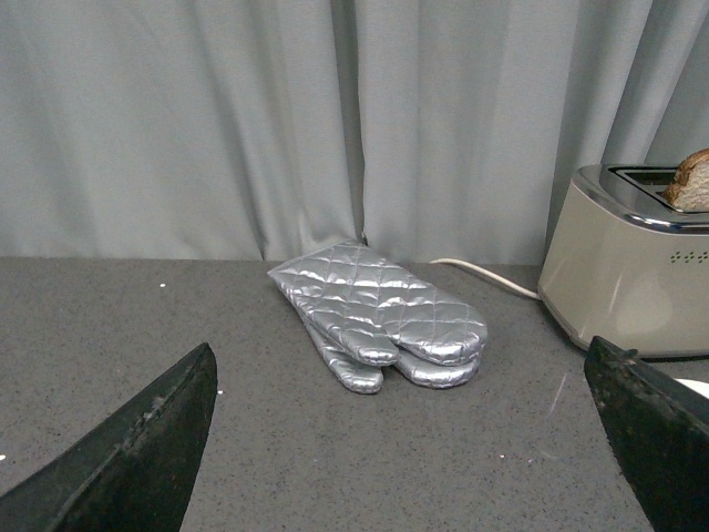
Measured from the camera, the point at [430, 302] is 518 mm away.
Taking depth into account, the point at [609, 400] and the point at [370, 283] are 476 mm apart.
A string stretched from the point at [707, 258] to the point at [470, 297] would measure 262 mm.
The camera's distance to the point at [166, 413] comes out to 75 mm.
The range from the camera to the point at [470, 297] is 602 mm.
